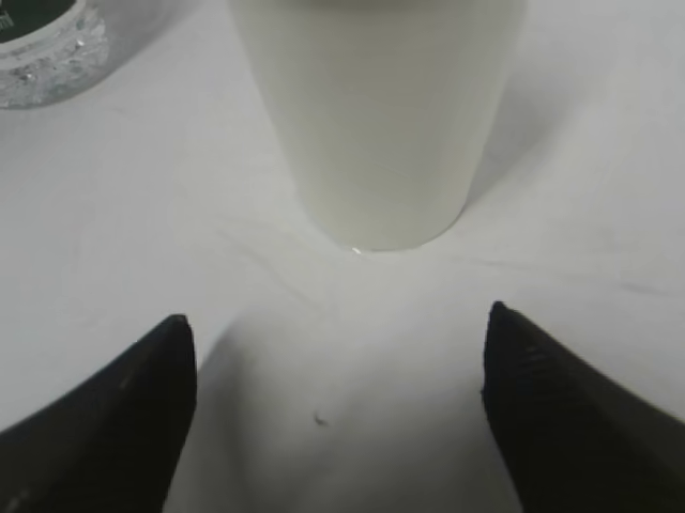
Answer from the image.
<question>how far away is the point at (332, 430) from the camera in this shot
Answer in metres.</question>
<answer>0.124 metres</answer>
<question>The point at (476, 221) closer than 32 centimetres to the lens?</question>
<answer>yes</answer>
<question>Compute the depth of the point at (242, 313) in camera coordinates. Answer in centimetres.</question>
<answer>14.5 centimetres</answer>
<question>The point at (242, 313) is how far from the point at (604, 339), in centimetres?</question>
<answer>9.4 centimetres</answer>
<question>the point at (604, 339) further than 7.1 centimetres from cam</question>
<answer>yes</answer>
